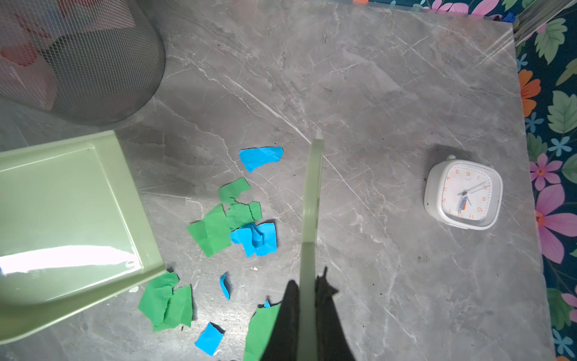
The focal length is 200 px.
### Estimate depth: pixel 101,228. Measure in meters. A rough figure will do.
Depth: 0.17 meters.

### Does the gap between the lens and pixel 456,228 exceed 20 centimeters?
Yes.

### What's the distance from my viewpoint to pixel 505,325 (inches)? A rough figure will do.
Maybe 12 inches.

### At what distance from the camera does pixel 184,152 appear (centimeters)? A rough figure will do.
Approximately 33 centimeters.

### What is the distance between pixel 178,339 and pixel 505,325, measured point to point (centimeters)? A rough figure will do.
Estimated: 48 centimeters.

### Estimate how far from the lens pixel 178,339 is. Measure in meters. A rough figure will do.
It's roughly 0.29 meters from the lens.

